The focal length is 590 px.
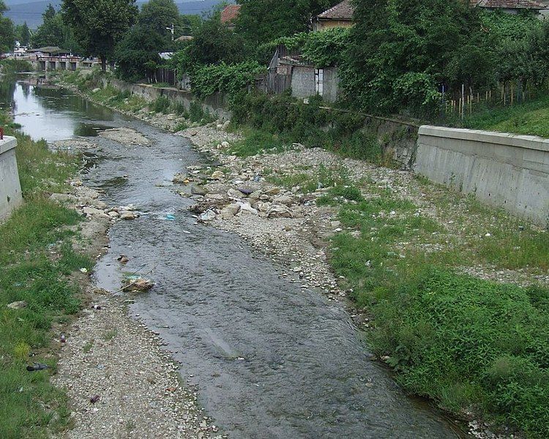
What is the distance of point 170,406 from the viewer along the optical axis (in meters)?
8.48

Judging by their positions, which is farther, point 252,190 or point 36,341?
point 252,190

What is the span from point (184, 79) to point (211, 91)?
7.72m

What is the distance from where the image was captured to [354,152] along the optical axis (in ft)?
74.4

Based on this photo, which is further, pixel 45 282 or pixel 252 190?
pixel 252 190

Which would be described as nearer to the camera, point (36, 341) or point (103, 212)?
point (36, 341)

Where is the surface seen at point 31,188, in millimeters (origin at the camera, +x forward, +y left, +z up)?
(17641, 7298, 936)

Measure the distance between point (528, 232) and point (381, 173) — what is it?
7.60m

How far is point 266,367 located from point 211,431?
180cm

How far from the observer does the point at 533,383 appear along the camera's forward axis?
786cm

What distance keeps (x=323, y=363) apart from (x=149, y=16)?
240ft

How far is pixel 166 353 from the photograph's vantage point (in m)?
9.99

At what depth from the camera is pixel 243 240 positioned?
15.6 metres

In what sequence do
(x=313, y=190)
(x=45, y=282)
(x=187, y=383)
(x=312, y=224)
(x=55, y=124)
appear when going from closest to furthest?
(x=187, y=383) < (x=45, y=282) < (x=312, y=224) < (x=313, y=190) < (x=55, y=124)

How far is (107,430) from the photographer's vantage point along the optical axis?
25.9 feet

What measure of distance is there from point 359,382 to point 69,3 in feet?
193

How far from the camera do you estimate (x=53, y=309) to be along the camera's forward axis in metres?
11.1

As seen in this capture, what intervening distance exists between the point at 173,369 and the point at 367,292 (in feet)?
14.0

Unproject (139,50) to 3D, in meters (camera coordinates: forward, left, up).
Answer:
(48.47, 11.16, 13.94)

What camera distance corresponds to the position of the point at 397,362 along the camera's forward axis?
31.1 ft

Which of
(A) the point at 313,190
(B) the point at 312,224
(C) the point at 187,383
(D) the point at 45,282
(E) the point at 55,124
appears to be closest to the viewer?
(C) the point at 187,383

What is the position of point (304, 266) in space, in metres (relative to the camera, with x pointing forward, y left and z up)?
(13.57, -0.70, -1.09)

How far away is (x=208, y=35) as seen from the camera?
38531 mm
